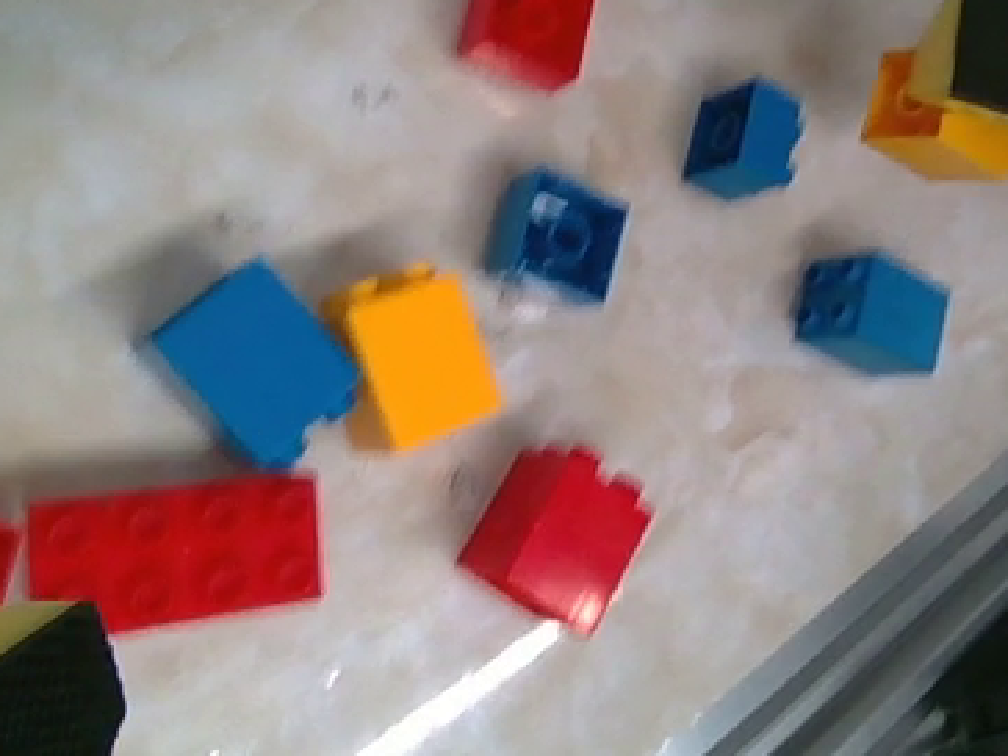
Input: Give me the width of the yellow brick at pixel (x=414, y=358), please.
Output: 3.2 cm
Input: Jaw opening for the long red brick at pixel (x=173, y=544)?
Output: 3.1 cm
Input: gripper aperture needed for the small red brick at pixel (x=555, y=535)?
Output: 4.2 cm
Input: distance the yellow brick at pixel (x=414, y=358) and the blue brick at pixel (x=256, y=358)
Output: 3.9 cm
